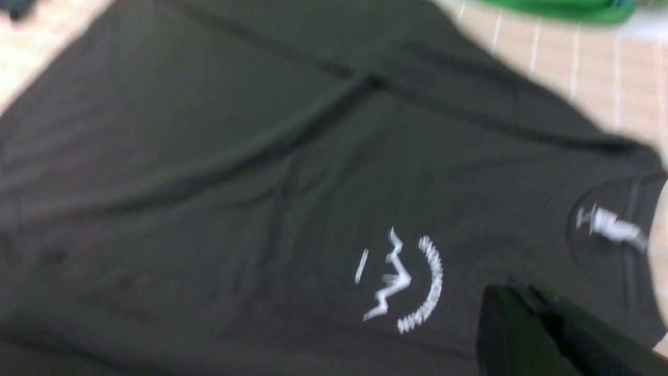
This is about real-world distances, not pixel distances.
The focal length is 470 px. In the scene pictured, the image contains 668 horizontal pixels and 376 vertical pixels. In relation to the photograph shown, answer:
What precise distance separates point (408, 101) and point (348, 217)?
151mm

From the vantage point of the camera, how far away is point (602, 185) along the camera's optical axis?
1.470ft

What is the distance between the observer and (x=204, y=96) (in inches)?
19.75

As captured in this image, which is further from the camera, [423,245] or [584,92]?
[584,92]

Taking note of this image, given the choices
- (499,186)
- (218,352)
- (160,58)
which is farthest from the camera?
(160,58)

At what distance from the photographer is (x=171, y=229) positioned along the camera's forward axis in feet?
1.403

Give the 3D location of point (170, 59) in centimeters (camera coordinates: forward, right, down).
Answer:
(52.7, -19.1, -15.2)

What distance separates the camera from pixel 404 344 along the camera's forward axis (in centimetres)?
38.0

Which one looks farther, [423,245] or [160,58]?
[160,58]

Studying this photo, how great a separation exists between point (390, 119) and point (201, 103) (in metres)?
0.198

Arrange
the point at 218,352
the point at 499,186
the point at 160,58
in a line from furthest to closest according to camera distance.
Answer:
the point at 160,58 → the point at 499,186 → the point at 218,352

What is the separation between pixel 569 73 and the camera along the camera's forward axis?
51.9cm

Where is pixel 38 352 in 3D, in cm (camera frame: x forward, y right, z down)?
(38.2, -24.6, 12.5)

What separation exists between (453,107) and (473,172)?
0.080 meters

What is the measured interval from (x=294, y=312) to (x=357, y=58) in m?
0.290

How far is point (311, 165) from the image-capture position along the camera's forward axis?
1.510ft

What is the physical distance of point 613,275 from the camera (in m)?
0.403

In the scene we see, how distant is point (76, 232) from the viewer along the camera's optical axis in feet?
1.404

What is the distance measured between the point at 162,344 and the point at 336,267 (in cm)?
15.3

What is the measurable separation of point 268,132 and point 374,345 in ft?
0.763

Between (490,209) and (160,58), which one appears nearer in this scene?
(490,209)

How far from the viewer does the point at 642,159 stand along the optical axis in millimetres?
462

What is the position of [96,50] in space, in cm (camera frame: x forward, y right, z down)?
(53.1, -27.5, -16.3)
